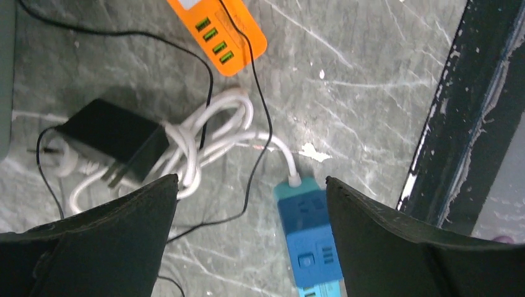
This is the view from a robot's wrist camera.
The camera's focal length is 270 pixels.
> Drawing a vertical divider line midway between the black adapter and the orange power strip, which side of it is the orange power strip on, left or right?
right
> If the photo is rotated 180 degrees, on which side of the orange power strip does the black adapter appear, left or right?
right
